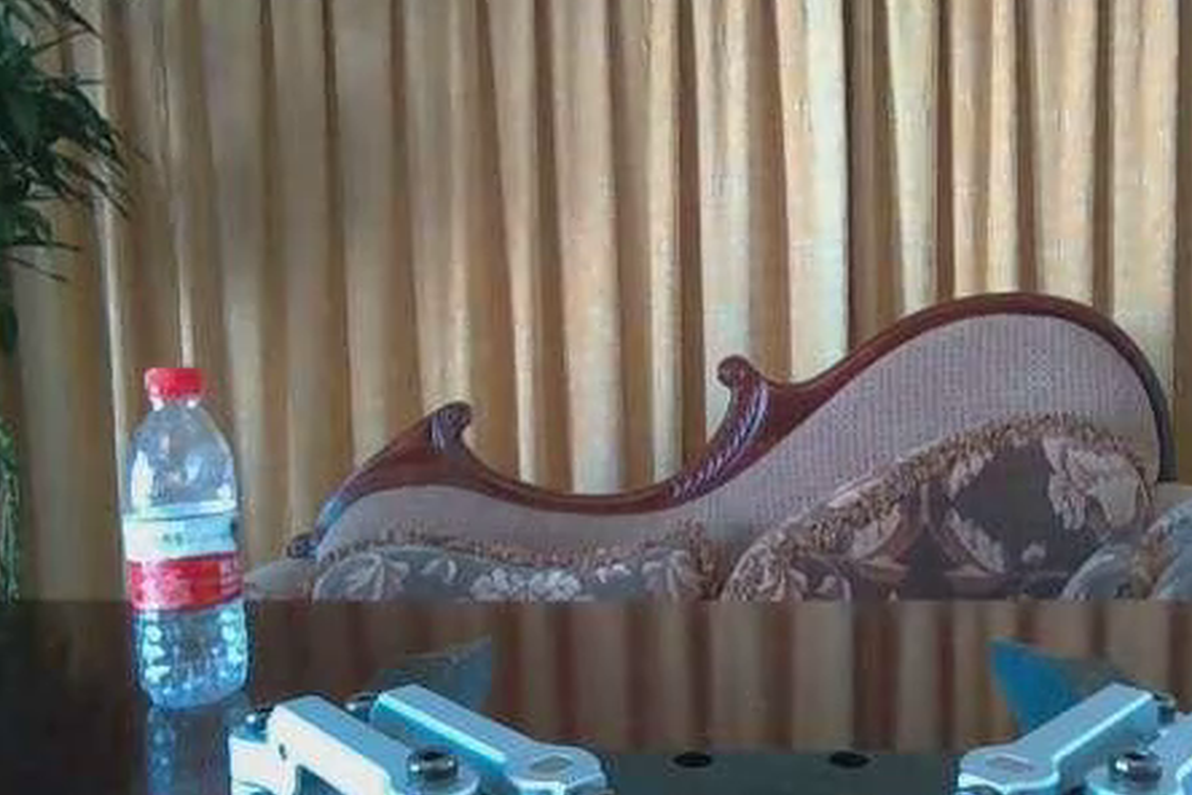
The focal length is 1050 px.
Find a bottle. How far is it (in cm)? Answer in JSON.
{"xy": [178, 503], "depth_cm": 62.6}
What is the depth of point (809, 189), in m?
2.467
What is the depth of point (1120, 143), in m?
2.458
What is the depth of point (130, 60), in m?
2.591
